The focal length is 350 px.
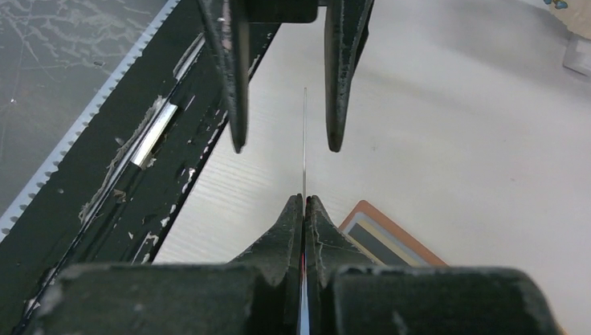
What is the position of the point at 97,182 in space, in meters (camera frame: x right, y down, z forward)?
(-0.173, 0.013, 0.309)

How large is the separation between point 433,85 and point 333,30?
276mm

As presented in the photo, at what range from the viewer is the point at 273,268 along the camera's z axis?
7.4 cm

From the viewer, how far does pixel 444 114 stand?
1.168ft

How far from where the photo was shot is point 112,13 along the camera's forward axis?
38.6 cm

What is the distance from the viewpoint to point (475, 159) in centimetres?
33.7

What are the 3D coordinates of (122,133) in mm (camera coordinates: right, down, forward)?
(-161, -32, 328)

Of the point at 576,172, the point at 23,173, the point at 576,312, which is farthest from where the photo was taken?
the point at 576,172

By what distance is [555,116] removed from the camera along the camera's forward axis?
1.187 ft

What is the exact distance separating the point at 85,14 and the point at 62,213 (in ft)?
0.746

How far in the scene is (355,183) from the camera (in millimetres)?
321

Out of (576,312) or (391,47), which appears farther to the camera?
(391,47)

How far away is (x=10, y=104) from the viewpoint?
0.336 meters

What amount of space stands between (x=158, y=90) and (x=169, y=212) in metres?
0.127

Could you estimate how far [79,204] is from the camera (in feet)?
0.983

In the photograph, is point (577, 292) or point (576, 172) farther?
point (576, 172)

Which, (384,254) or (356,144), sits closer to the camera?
(384,254)

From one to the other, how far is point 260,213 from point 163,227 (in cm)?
8.3

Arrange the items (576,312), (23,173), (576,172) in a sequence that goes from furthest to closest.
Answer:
(576,172) → (23,173) → (576,312)

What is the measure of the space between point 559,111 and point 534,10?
0.153 m

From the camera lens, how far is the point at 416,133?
0.345 m

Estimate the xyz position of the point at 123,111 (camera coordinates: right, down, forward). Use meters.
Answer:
(-0.165, -0.054, 0.338)

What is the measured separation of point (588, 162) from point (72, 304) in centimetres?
44.5
